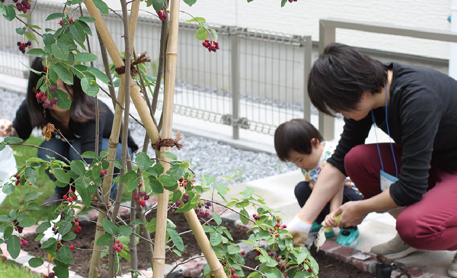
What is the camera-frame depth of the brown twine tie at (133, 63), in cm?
165.9
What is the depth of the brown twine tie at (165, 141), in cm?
164.0
